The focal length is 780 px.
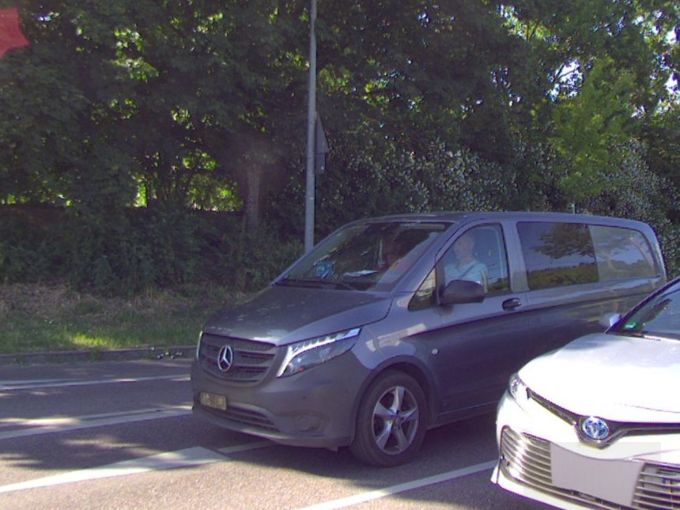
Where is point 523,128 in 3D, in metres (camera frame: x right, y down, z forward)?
(5.95, -3.95, 25.57)

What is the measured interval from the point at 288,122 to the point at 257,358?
9.37 meters

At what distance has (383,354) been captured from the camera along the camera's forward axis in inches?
217

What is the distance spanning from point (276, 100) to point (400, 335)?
10574 millimetres

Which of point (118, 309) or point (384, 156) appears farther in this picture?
point (384, 156)

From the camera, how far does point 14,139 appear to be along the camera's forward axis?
13.8 m

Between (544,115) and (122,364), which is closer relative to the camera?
(122,364)

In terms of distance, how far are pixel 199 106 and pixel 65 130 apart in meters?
2.33

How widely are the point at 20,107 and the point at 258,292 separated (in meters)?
6.90

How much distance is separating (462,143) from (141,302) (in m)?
12.5

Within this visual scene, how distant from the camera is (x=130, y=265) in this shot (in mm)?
14442

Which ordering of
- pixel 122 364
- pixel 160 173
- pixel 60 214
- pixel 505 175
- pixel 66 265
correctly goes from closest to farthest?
pixel 122 364 < pixel 66 265 < pixel 60 214 < pixel 160 173 < pixel 505 175

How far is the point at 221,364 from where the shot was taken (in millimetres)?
5986

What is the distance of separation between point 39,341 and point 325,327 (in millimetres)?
6719

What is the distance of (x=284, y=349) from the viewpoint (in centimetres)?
547

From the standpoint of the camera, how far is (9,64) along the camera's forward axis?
11.6 m

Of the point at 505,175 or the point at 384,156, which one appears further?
the point at 505,175

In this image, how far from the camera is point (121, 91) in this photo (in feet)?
42.8

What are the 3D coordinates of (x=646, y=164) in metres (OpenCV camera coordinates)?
(10.79, -3.05, 27.89)

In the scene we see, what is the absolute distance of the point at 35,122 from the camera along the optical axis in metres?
11.8

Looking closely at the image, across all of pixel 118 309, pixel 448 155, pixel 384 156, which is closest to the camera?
pixel 118 309

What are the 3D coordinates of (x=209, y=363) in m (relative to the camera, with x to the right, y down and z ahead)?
(-1.01, 0.81, 6.09)

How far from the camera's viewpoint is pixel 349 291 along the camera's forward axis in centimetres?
590
